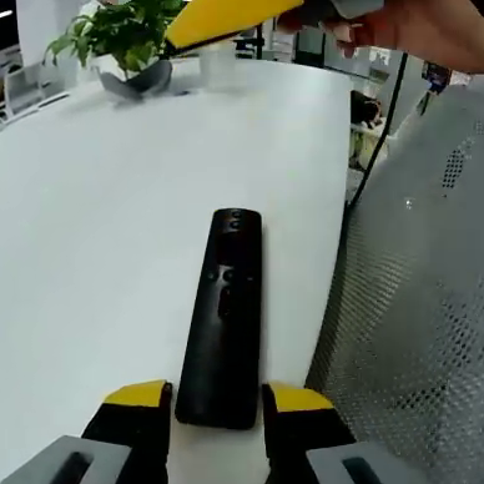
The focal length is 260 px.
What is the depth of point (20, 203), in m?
0.248
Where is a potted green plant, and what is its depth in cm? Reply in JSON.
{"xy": [125, 39], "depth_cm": 43.5}
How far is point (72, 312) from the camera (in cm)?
15.4
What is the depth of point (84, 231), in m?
0.209
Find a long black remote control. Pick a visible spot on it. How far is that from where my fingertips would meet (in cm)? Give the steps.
Where the fingertips would meet: pixel (215, 353), depth ≈ 12.4 cm
Long black remote control: pixel (220, 382), depth ≈ 10.5 cm
Forward = object depth - fingertip depth = 10.5 - 12.4 = -1.9 cm
Right of the fingertips ≈ 0.2 cm
Down from the fingertips ≈ 0.7 cm
Total distance = √(forward² + right² + down²) = √((-1.9)² + 0.2² + 0.7²) = 2.0 cm
